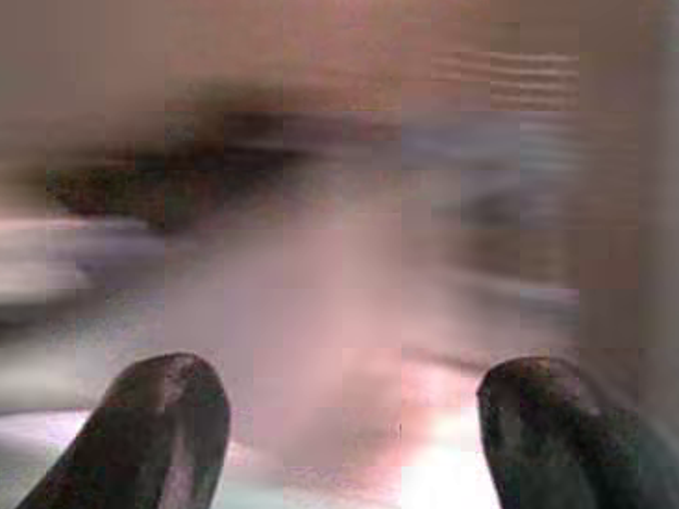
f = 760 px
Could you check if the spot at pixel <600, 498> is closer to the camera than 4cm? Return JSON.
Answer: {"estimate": false}
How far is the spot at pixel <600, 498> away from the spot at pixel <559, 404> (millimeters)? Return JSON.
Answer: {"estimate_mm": 14}
